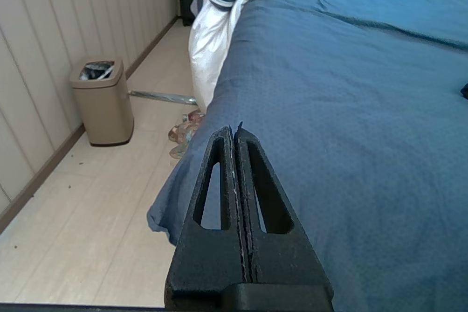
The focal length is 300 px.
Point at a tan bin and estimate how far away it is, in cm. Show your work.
Position in the image: (100, 94)
Edges: (79, 105), (128, 96)
Size in the image = √((128 - 79)² + (105 - 96)²) = 50 px
Real size ≈ 16.4 cm
Distance from the camera = focal length × real size / size in the image = 300 × 16.4 / 50 = 98.4 cm
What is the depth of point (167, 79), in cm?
139.9
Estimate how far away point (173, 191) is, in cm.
35.4
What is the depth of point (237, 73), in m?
0.43
